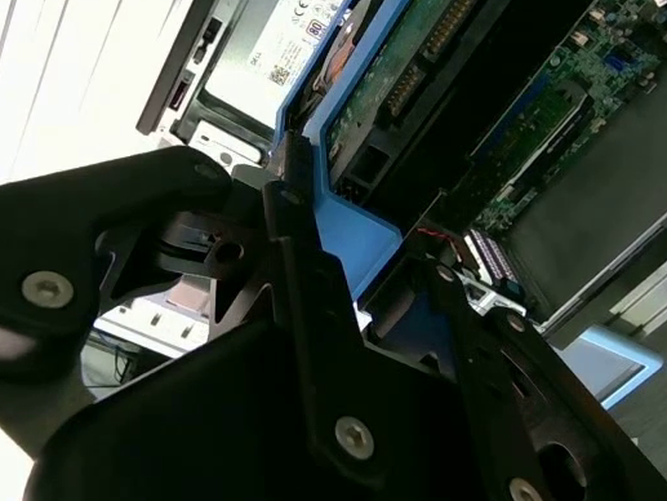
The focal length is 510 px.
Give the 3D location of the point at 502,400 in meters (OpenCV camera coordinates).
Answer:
(0.028, 0.025, 0.089)

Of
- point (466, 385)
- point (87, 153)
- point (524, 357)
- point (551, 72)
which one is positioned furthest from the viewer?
point (87, 153)

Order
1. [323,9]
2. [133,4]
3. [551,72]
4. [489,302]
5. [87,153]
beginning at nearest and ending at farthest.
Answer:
[323,9], [489,302], [133,4], [551,72], [87,153]

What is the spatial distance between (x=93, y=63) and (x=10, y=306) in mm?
450

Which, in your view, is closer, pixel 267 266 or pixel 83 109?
pixel 267 266

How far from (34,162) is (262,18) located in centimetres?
33.4

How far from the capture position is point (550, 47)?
0.126 m

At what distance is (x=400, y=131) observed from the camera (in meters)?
0.137

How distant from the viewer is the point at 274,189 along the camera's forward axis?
0.384 ft

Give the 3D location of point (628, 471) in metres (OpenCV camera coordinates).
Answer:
(0.051, 0.038, 0.093)

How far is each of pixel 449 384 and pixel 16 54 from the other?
19.46 inches

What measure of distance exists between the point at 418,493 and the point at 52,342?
5.2 cm

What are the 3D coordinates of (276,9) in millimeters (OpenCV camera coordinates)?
(-32, -135, 278)

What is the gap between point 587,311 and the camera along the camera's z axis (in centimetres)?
39.7

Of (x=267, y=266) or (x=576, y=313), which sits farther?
(x=576, y=313)

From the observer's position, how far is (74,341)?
66 mm

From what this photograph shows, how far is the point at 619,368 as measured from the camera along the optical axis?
64.8 cm

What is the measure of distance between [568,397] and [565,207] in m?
0.405

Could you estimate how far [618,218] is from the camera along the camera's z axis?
0.400 meters

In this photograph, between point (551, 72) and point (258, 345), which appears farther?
point (551, 72)

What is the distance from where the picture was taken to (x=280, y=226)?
0.104 meters

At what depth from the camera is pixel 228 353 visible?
76 millimetres
